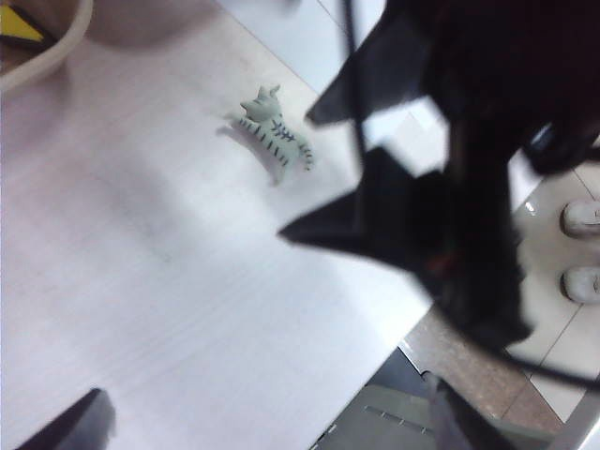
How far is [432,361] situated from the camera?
44.02 inches

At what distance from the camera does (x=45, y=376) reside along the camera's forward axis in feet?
0.688

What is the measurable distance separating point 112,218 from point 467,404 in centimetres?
20.1

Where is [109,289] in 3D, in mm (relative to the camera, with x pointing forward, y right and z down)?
(224, -104, 33)

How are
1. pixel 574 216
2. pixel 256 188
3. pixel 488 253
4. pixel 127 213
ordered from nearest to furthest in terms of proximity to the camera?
pixel 488 253, pixel 127 213, pixel 256 188, pixel 574 216

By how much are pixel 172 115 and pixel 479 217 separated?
188 millimetres

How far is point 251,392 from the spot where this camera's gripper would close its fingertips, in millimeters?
159

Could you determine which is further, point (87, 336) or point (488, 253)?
point (87, 336)

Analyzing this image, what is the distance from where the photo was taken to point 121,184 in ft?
0.759

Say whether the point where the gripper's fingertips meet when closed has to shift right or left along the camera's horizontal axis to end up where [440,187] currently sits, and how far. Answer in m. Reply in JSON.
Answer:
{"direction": "right", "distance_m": 0.048}

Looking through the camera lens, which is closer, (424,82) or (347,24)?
(424,82)

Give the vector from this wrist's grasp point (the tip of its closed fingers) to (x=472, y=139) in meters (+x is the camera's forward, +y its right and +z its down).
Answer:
(0.040, 0.061, -0.065)

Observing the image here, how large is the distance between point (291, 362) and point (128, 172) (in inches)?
5.59

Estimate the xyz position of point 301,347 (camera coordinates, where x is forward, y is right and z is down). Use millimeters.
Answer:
(255, -4, 73)

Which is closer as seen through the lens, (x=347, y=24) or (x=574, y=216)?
(x=347, y=24)

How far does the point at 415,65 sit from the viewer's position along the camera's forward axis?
0.186m

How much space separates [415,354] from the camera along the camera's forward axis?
110.5 centimetres

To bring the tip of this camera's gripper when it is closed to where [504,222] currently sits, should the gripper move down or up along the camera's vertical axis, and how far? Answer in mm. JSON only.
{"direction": "up", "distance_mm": 39}

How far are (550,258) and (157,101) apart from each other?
134.6 centimetres

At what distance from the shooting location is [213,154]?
0.820 feet

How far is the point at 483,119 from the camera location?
0.135 meters

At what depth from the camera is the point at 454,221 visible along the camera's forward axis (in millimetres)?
120

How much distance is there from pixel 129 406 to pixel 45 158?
135 millimetres

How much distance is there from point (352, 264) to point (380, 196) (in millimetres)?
150

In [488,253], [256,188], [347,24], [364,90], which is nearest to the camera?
[488,253]

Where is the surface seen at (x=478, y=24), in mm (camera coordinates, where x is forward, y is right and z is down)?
(117, 47, -55)

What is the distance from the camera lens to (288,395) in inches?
9.81
